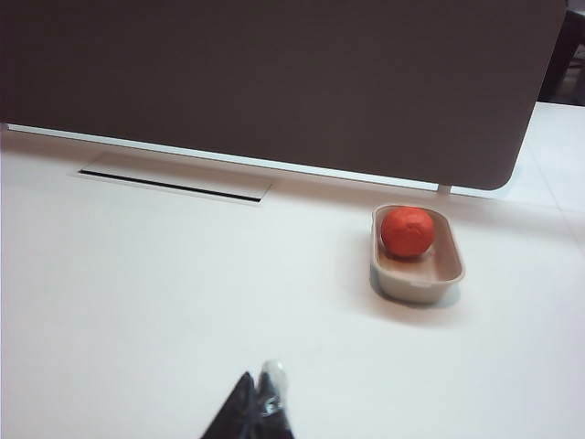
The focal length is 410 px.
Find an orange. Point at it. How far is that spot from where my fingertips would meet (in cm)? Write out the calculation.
Where the fingertips would meet: pixel (258, 380), depth ≈ 9.6 cm
Orange: pixel (406, 230), depth ≈ 56.5 cm
Ahead = object depth − fingertip depth = 56.5 − 9.6 = 46.9 cm
Right of the fingertips ≈ 15.6 cm
Down from the fingertips ≈ -2.0 cm
Straight-line distance = √(ahead² + right² + down²) = √(46.9² + 15.6² + (-2.0)²) = 49.5 cm
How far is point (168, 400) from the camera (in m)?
0.41
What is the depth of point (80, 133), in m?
0.91
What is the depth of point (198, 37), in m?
0.72
